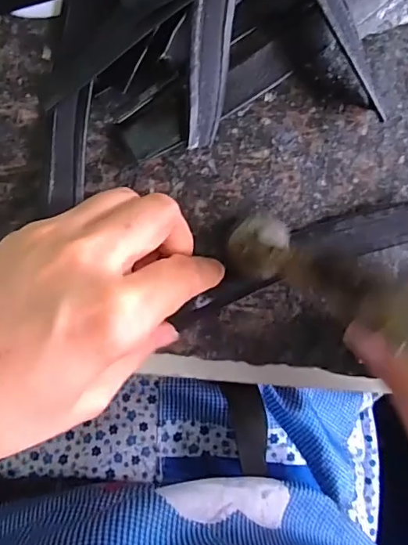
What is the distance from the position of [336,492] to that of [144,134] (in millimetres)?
282

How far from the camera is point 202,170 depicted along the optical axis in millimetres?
239

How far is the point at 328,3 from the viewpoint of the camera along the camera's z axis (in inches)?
8.16

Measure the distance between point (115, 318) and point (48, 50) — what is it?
5.31 inches

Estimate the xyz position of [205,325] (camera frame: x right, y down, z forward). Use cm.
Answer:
(0.0, 2.5, 25.7)

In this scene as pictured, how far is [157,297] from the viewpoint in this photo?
0.577 feet

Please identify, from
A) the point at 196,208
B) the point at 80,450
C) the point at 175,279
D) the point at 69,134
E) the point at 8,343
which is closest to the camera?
the point at 8,343

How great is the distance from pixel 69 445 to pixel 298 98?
0.26m

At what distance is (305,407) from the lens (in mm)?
377

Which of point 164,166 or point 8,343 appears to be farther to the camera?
point 164,166

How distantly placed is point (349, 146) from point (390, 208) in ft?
0.12

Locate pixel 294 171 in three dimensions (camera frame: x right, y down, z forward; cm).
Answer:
(4.5, -5.3, 24.9)

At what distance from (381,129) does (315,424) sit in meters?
0.21

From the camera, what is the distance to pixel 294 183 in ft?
0.82

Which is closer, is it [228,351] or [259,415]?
[228,351]

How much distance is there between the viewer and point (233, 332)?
10.23 inches

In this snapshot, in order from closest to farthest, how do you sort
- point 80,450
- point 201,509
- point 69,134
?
point 69,134
point 201,509
point 80,450

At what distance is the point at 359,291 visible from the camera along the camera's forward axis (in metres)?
0.16

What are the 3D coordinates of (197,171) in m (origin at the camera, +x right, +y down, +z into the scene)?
(-0.004, -0.051, 0.238)

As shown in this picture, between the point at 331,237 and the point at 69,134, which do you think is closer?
the point at 69,134

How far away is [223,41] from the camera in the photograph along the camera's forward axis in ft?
0.68

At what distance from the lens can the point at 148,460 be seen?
335 mm

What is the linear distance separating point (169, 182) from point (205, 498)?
0.17m
